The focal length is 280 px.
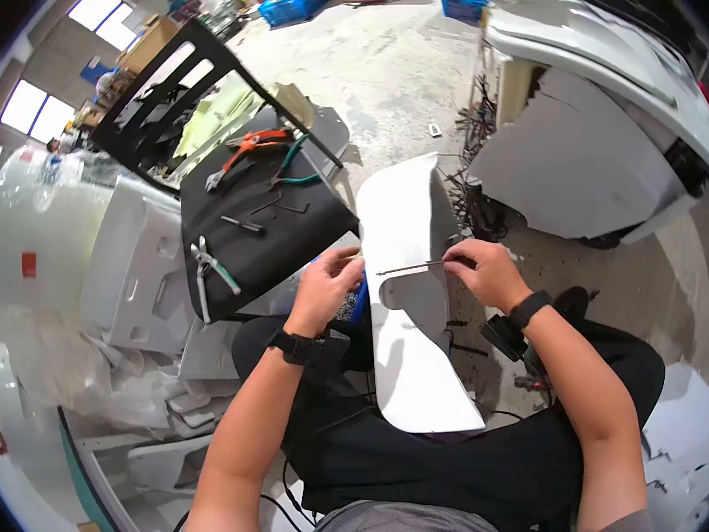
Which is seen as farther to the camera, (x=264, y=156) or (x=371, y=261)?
(x=264, y=156)

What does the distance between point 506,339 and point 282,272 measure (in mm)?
375

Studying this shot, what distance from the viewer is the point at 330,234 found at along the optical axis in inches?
18.66

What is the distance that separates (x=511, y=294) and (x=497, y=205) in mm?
577

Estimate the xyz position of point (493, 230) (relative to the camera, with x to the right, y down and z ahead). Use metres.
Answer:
(0.435, -0.115, 0.777)

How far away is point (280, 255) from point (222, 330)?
348 mm

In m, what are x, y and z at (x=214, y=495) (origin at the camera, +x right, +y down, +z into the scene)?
(-0.165, 0.261, 0.199)

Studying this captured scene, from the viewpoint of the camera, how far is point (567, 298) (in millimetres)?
603

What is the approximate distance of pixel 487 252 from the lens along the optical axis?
30.9 cm

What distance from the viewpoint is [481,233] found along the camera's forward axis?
0.793 m

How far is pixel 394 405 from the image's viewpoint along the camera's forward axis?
0.384 metres

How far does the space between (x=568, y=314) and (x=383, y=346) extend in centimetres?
57.9

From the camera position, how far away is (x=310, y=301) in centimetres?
32.1

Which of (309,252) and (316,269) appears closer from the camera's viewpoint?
(316,269)

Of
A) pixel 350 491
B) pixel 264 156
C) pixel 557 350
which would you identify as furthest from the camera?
pixel 264 156

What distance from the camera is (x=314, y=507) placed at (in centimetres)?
30.6

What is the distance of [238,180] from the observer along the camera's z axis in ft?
1.819

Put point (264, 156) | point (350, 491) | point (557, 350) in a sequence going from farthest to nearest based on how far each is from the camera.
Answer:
point (264, 156) > point (350, 491) > point (557, 350)

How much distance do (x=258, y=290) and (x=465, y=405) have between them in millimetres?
403

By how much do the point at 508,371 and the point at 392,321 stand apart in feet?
1.682

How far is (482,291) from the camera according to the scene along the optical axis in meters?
0.317

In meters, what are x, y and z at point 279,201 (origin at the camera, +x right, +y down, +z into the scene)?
(-0.145, -0.125, 0.507)
